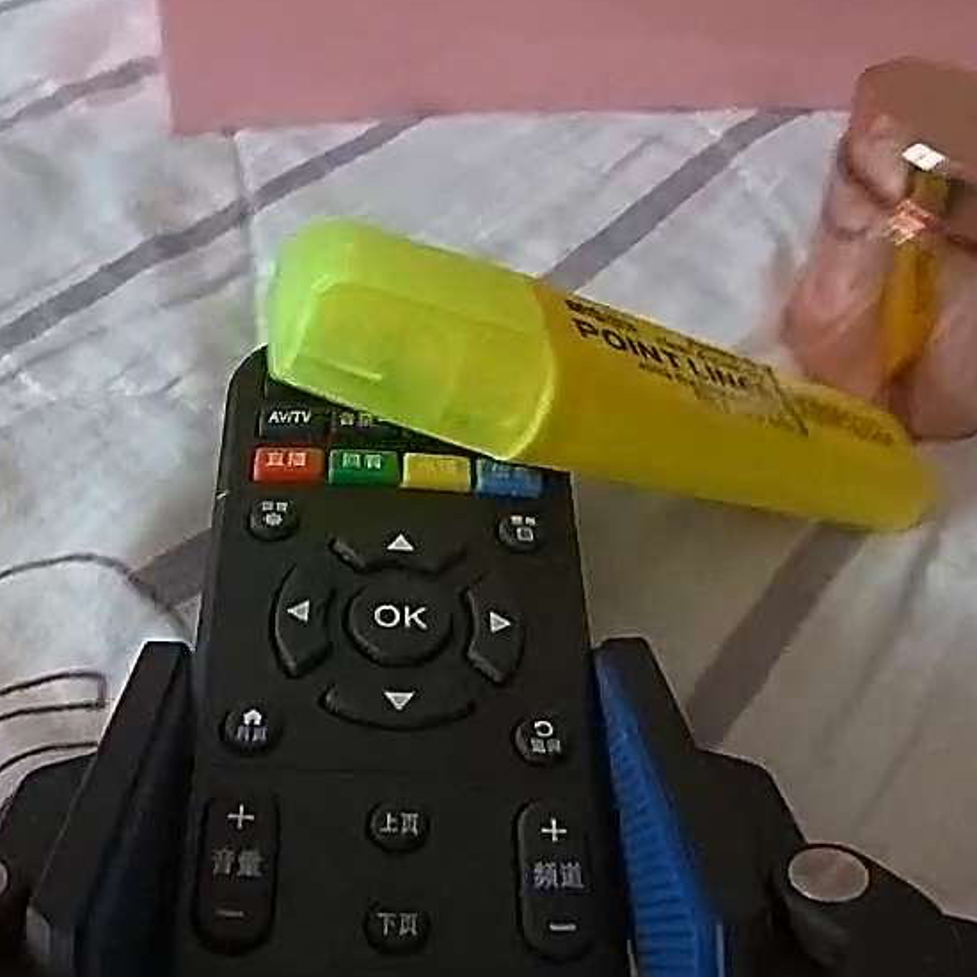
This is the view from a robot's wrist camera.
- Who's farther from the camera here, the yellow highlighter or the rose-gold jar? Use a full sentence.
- Between the yellow highlighter and the rose-gold jar, the object deeper in the scene is the rose-gold jar.
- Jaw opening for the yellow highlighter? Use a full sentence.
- The breadth of the yellow highlighter is about 2.1 cm.
